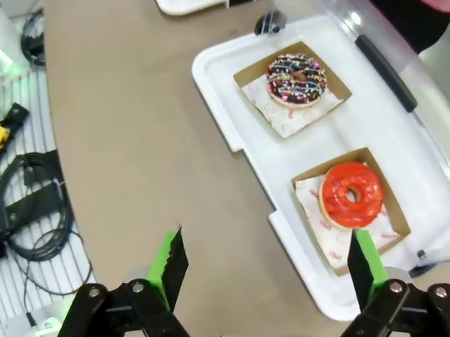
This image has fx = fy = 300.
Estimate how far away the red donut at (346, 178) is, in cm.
41.1
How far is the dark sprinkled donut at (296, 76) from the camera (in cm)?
46.0
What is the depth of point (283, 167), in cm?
43.2
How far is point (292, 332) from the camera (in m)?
0.35
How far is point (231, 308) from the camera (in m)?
0.36
